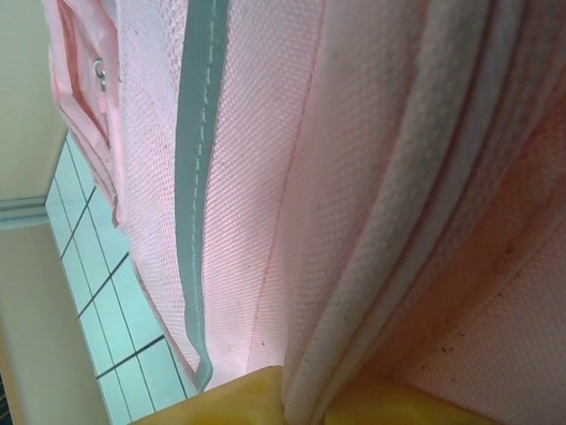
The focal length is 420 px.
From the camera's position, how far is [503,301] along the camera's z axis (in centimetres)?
6.2

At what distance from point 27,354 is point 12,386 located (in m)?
0.050

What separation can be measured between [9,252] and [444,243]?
2.716 ft

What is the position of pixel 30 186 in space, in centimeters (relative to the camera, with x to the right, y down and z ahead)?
(-41.9, -4.3, 71.0)

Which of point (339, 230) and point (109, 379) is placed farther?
point (109, 379)

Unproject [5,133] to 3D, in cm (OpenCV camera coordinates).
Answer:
(-36.9, -10.4, 57.2)

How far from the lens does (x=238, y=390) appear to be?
7.6 cm

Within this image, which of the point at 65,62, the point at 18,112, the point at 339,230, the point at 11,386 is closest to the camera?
the point at 339,230

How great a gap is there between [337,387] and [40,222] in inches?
32.57

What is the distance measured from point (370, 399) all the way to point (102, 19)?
24.6 cm

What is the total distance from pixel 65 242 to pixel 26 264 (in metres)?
0.140

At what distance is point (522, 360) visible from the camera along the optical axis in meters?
0.061

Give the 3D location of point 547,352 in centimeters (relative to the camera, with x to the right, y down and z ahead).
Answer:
(3.8, 2.0, 5.9)

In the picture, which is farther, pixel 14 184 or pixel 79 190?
pixel 14 184

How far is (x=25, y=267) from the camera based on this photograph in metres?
0.725

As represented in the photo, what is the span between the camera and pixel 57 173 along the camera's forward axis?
0.631 m

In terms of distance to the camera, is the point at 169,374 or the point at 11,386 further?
the point at 11,386

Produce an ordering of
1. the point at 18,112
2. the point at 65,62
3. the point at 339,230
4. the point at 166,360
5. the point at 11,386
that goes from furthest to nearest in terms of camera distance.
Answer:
the point at 11,386 > the point at 18,112 > the point at 166,360 > the point at 65,62 > the point at 339,230

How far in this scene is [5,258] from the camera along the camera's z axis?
0.718 metres

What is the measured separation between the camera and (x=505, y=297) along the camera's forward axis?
0.062 meters

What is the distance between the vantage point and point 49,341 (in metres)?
0.692

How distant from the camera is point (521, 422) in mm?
63

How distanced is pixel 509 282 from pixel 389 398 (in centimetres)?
2.8
